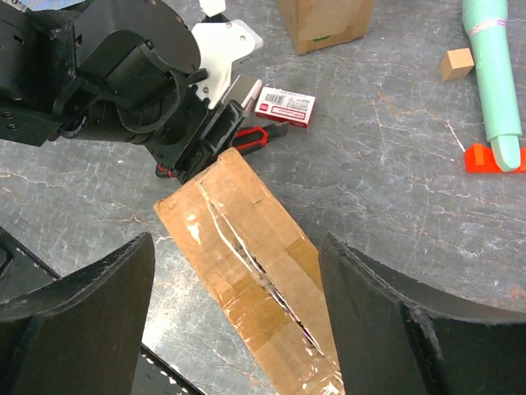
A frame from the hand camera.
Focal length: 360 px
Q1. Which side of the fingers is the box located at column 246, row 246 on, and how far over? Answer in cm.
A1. About 0.5 cm right.

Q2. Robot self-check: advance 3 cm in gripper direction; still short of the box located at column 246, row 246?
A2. Yes.

